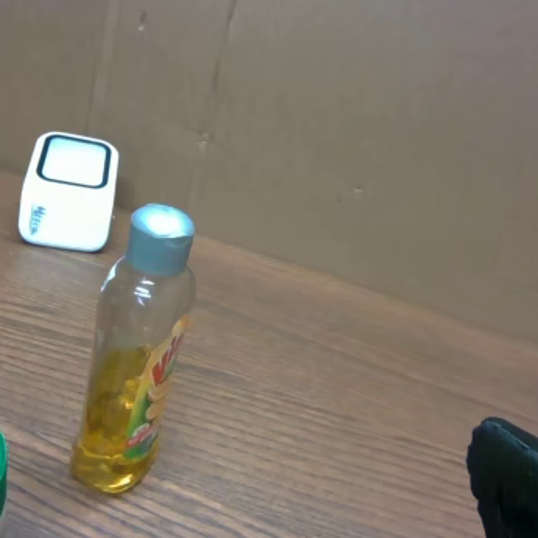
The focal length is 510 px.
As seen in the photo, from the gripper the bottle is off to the left.
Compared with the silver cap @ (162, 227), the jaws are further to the right in the image.
